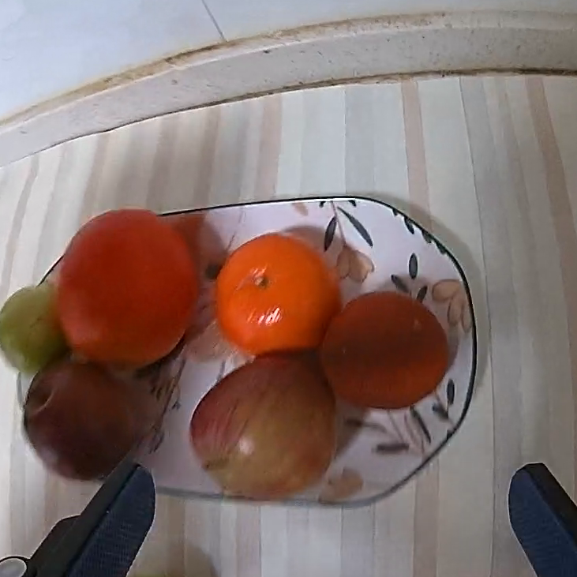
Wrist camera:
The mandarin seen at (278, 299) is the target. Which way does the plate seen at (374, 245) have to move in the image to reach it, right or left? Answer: left
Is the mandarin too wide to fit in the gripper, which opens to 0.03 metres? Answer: yes
